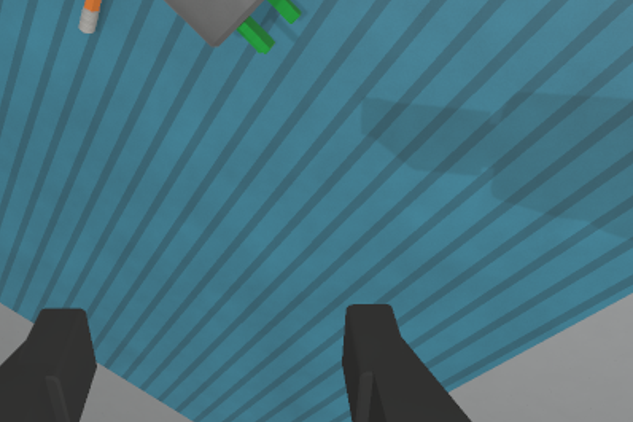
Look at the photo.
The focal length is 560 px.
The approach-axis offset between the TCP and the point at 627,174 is 13 centimetres.
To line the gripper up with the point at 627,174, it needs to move 18 centimetres to the right.
